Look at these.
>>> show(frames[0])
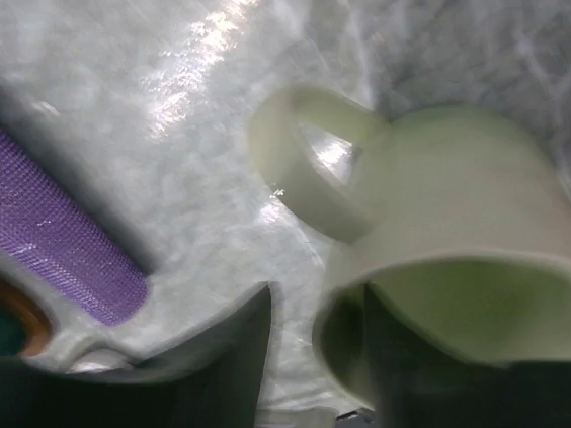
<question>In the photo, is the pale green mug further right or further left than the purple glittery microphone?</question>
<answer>Right.</answer>
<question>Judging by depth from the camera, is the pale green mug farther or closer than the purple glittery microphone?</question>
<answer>Closer.</answer>
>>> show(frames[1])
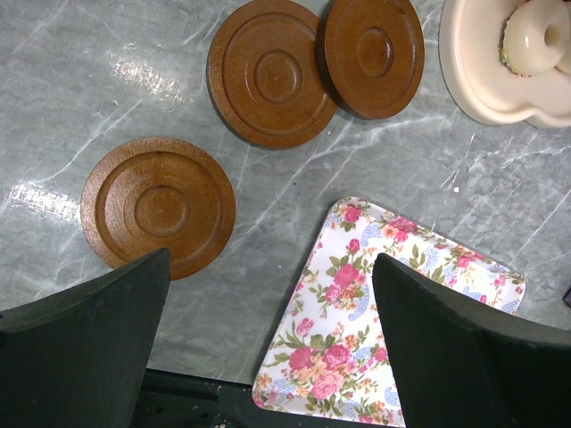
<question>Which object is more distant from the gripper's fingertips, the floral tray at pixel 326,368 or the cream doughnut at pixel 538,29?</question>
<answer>The cream doughnut.</answer>
